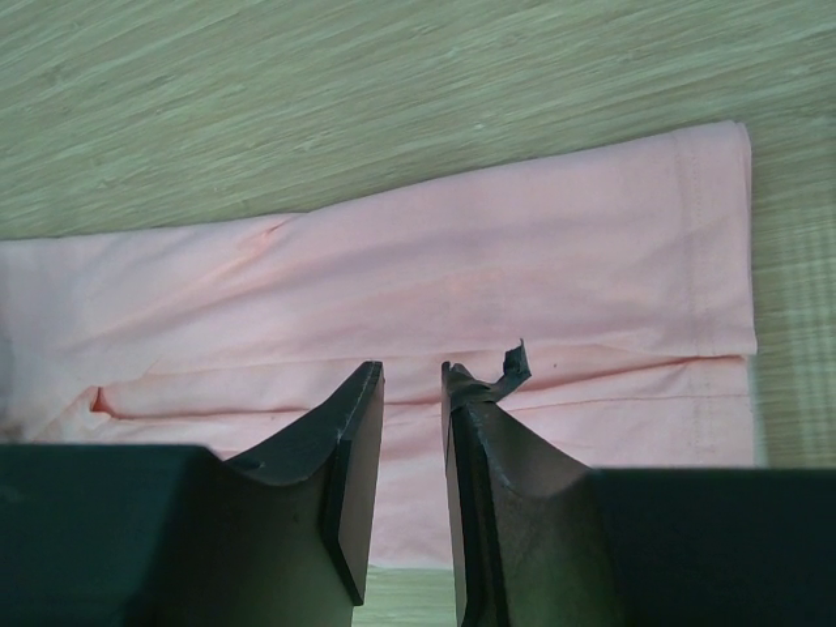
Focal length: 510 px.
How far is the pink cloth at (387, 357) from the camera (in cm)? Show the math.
Physical size ~ 22.2 cm
Opposite edges: (361, 200), (422, 564)
Apparent size = sqrt((422 - 361)**2 + (564 - 200)**2) = 369 px
Distance = focal length * physical size / apparent size = 510 * 22.2 / 369 = 30.7 cm
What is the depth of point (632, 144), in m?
0.24
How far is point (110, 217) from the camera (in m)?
0.35
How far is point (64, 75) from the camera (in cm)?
35.0
